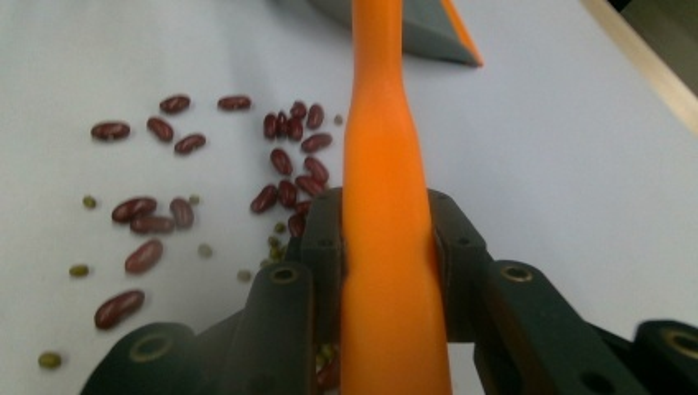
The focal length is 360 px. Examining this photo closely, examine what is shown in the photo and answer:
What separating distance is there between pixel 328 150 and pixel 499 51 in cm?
18.3

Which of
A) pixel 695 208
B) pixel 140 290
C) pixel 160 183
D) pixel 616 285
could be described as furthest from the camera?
pixel 695 208

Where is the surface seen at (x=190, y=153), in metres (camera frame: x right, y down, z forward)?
(-0.073, -0.021, 0.166)

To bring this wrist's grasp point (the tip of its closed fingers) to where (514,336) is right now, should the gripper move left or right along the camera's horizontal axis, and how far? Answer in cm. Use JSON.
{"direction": "right", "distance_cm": 1.8}

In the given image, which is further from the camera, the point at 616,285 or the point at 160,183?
the point at 616,285

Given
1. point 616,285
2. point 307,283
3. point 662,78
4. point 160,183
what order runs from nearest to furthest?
point 307,283 < point 160,183 < point 616,285 < point 662,78

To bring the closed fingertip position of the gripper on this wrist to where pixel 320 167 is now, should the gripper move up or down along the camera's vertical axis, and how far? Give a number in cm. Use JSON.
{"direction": "up", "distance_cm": 2.4}

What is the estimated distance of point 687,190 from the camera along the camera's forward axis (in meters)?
0.236

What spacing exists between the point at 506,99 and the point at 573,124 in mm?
52

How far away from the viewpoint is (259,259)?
0.147m

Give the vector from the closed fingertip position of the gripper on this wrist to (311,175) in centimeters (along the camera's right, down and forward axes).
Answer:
(-2.6, -1.9, 6.2)

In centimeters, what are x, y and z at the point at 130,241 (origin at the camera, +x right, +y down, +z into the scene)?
(-8.5, 1.7, 13.9)

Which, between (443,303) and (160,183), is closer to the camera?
(443,303)

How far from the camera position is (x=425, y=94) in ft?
0.750

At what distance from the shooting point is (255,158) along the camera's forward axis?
173 mm

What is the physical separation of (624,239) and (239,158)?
0.701 ft

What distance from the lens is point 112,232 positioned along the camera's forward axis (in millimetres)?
139

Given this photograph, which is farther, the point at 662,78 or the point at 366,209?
the point at 662,78

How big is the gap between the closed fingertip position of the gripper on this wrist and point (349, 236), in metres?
0.027

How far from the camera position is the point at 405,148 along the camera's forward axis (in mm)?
93

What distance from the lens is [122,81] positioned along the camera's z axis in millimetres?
180

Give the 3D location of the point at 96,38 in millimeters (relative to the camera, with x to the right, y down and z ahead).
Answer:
(-136, -86, 191)

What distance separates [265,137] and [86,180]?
79 mm

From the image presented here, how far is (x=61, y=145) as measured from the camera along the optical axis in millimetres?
154

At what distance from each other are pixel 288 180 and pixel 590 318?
0.156 meters

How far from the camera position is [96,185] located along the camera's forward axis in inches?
5.83

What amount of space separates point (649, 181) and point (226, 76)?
27.3 centimetres
